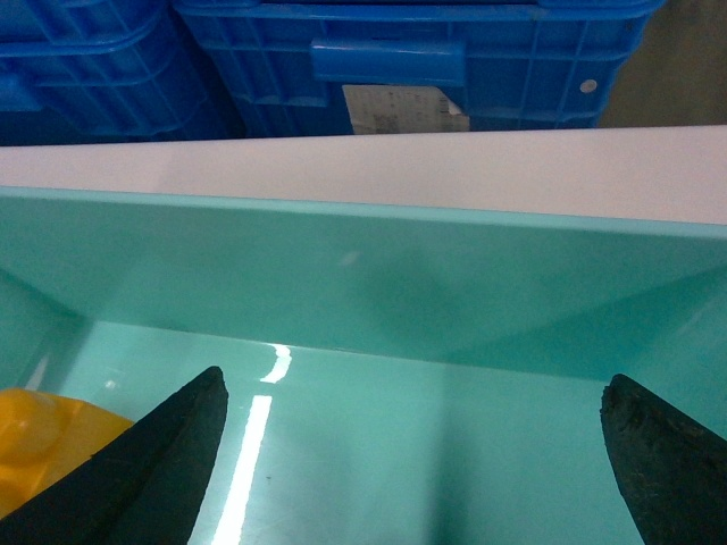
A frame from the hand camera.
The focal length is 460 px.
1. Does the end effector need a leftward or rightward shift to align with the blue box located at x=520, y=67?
right
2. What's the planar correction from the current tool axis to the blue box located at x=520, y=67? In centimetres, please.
8.4 right and 4.4 up
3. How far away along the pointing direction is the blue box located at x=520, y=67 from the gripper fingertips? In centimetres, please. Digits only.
25.3
